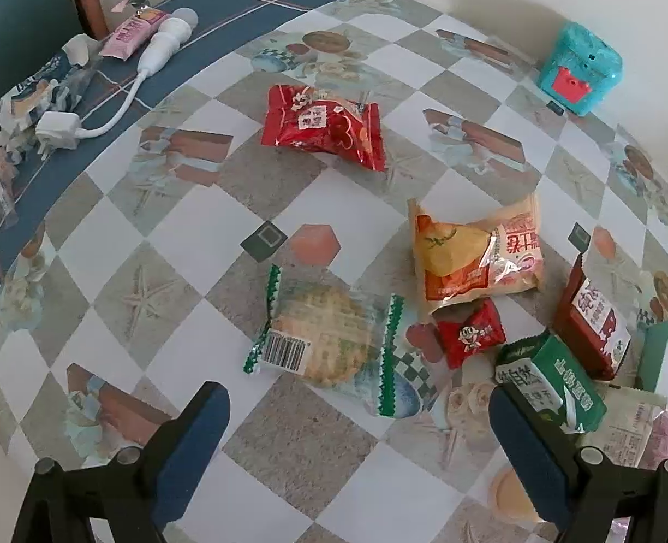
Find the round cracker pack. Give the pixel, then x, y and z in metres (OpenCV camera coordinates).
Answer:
[322,341], at (-0.006, 0.035, 0.167)

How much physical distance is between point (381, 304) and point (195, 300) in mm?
113

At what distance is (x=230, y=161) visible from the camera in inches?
9.05

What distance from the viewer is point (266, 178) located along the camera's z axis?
8.87 inches

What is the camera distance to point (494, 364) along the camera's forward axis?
18.5cm

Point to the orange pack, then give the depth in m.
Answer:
(472, 251), 0.169 m

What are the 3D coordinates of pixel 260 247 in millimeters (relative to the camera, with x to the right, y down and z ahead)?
(-46, -15, 206)

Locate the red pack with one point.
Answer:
(322,128)

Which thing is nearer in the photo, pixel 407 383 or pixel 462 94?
pixel 407 383

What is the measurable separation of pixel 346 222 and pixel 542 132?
0.224 meters

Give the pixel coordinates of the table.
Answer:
[298, 437]

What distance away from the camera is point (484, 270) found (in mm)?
175

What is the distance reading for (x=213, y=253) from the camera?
8.04 inches

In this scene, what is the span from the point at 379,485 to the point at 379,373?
6.6cm

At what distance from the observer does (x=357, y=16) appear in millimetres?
318

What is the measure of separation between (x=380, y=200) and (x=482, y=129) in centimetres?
12.8

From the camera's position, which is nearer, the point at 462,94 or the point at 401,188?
the point at 401,188

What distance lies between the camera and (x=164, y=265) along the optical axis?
0.656 ft

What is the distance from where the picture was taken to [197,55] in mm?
283

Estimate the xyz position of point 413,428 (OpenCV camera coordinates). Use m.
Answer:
(0.044, 0.088, 0.171)

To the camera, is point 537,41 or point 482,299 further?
point 537,41
